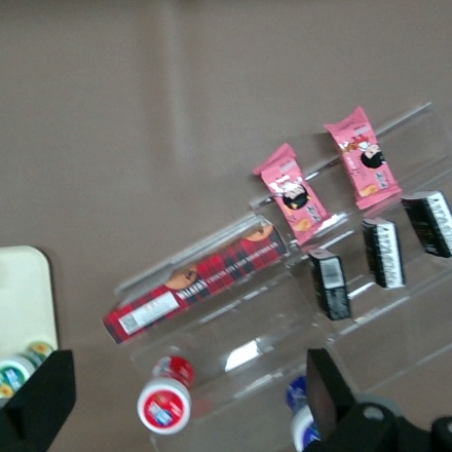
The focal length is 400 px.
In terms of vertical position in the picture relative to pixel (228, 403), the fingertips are further up.
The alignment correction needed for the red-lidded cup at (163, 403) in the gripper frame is 5.1 cm to the left and 17.8 cm down.
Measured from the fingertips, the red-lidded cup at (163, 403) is 30.7 cm away.
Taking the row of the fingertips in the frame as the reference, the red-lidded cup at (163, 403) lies below it.
